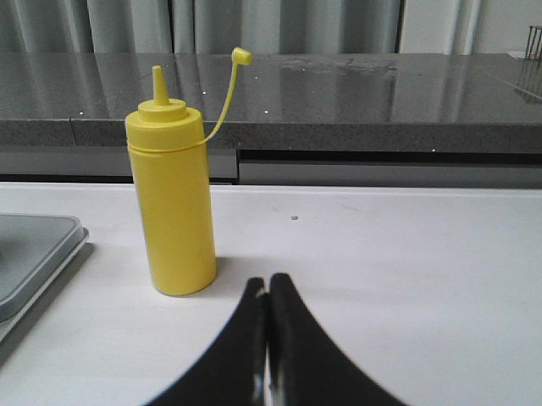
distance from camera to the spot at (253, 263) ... 0.433 m
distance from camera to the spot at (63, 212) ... 0.542 m
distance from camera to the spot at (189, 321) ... 0.358 m
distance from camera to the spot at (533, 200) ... 0.548 m
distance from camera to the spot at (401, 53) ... 1.071 m
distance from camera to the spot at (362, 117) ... 0.572 m
